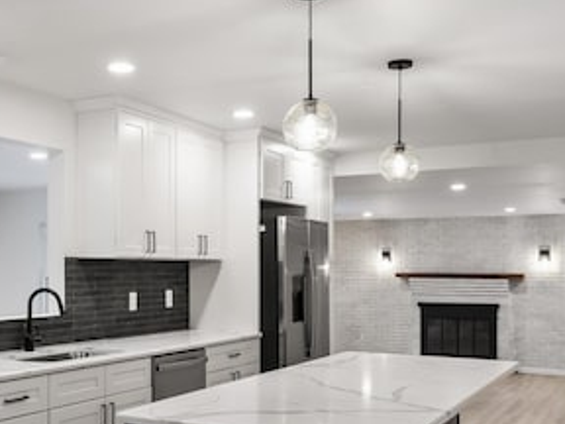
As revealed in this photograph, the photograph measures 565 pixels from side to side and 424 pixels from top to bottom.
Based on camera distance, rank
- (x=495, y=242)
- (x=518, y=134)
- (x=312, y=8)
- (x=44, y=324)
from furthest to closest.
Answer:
(x=495, y=242) → (x=518, y=134) → (x=44, y=324) → (x=312, y=8)

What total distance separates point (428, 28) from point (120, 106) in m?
1.99

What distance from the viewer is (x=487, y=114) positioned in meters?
5.57

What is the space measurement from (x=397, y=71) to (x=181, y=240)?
190 centimetres

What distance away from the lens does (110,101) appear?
186 inches

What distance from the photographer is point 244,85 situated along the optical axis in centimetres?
455

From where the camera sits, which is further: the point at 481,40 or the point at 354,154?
the point at 354,154

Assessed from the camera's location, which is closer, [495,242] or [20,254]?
[20,254]

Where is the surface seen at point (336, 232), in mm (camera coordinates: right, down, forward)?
(791, 326, 12102)

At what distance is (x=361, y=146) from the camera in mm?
6665

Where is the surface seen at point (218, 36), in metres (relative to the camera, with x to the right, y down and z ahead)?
(-0.30, -0.79, 3.61)

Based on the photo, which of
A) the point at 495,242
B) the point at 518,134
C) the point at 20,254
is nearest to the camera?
the point at 518,134

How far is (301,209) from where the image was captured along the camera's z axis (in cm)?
656

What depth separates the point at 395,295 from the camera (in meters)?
11.8

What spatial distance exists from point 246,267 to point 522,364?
6605mm

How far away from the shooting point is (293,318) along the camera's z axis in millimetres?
5908

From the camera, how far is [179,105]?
502cm

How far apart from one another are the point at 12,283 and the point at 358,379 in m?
5.34

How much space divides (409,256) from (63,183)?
781cm

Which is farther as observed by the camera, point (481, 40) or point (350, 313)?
point (350, 313)

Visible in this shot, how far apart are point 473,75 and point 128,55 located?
1872 millimetres

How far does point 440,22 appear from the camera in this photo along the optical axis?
140 inches

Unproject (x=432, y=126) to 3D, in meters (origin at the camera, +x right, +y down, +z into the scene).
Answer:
(1.06, -0.61, 5.94)
